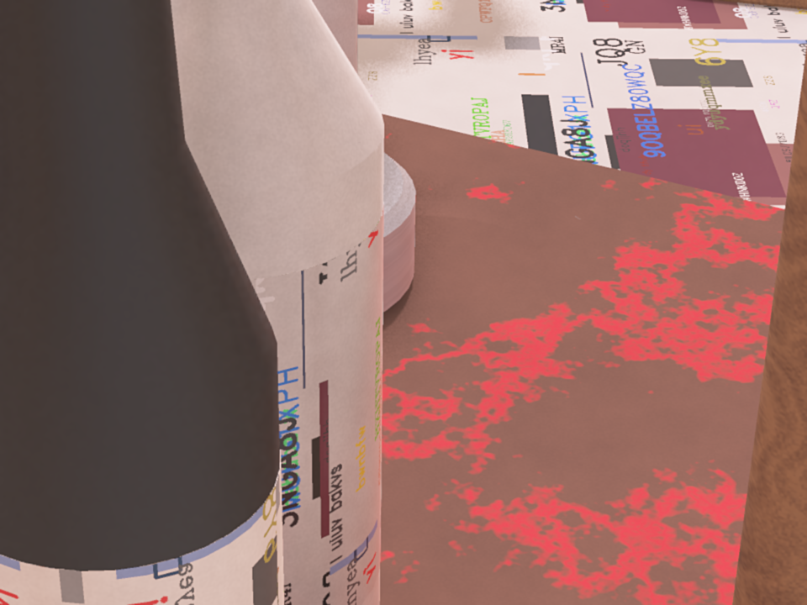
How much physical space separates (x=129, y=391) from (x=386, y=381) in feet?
0.898

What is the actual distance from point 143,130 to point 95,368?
38 mm

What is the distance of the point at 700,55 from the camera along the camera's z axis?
0.782m

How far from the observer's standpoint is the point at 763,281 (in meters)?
0.621

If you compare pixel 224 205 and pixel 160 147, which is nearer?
pixel 160 147

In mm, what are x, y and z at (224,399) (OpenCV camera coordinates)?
(-29, 16, 306)

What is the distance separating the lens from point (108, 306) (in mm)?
293

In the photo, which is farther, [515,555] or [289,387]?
[515,555]

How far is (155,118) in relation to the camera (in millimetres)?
290

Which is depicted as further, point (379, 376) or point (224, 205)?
point (379, 376)

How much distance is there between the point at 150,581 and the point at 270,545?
0.027 metres

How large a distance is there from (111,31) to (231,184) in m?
0.102

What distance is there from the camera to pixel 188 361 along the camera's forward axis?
30.1 cm

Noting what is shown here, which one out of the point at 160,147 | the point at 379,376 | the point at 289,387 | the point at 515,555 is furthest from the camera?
the point at 515,555

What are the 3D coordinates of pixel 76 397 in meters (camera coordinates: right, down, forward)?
(-0.051, 0.015, 0.296)

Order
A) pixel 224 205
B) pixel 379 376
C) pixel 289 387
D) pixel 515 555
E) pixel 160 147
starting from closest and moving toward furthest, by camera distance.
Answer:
pixel 160 147 → pixel 224 205 → pixel 289 387 → pixel 379 376 → pixel 515 555

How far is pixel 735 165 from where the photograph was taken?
2.279 feet

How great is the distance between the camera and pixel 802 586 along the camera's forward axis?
1.239 ft

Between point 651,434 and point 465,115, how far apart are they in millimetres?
219

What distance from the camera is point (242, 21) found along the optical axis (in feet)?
1.243

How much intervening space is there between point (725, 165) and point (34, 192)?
443mm

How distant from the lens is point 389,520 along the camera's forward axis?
1.670 ft

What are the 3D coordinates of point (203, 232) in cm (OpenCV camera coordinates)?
(-3.2, -1.1, 30.4)
